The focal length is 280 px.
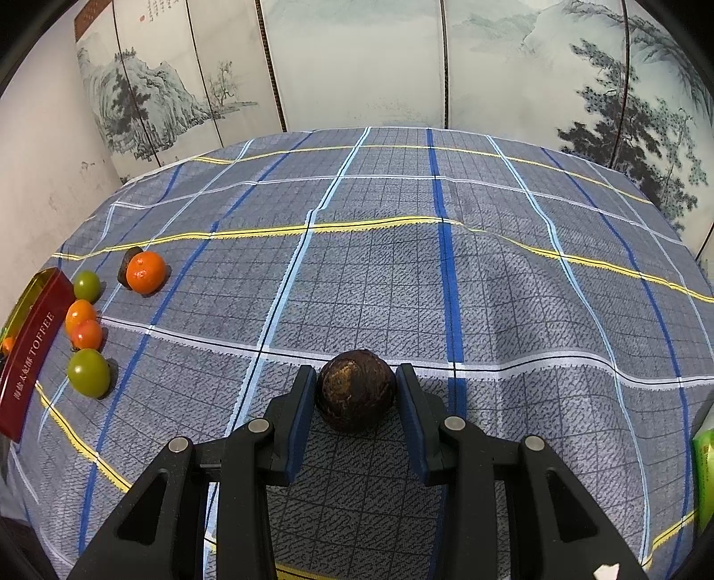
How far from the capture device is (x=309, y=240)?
8.03 inches

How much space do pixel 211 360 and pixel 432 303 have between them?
0.438ft

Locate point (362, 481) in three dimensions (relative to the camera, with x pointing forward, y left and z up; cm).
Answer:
(9.8, -0.3, -7.5)

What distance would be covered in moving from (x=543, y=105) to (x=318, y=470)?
0.818 m

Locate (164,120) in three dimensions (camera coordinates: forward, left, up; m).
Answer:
(0.879, 0.944, 0.900)

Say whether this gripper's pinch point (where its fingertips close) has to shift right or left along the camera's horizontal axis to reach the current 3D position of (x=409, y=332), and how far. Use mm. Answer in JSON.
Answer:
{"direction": "right", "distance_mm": 28}

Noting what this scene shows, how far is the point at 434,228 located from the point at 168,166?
0.678 metres

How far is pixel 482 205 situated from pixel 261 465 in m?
0.246

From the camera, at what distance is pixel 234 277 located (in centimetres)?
18.8

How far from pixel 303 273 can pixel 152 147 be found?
1.574 meters

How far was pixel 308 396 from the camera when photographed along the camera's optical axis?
9.5 cm

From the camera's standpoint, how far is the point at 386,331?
0.476 ft

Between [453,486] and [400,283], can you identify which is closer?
[453,486]

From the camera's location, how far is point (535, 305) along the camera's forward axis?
123 millimetres

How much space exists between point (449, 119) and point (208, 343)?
78.0 centimetres

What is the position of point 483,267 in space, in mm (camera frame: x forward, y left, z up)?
(154, -78, 22)

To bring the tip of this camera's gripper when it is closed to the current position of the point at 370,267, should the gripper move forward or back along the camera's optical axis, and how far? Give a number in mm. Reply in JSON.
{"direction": "forward", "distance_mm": 47}

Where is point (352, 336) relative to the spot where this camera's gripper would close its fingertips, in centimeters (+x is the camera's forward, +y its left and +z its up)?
(1.6, 0.3, 1.9)

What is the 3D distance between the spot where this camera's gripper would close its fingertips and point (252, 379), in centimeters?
5.5

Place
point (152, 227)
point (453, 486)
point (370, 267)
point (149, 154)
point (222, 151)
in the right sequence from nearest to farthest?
point (453, 486), point (370, 267), point (152, 227), point (222, 151), point (149, 154)

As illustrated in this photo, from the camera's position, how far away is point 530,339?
0.113m

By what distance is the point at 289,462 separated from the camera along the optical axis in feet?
0.206

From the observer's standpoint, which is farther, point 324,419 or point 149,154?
point 149,154

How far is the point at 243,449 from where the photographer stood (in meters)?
0.063

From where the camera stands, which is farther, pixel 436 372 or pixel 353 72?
pixel 353 72

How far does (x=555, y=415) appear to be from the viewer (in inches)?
3.34

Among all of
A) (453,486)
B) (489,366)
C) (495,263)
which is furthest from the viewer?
(495,263)
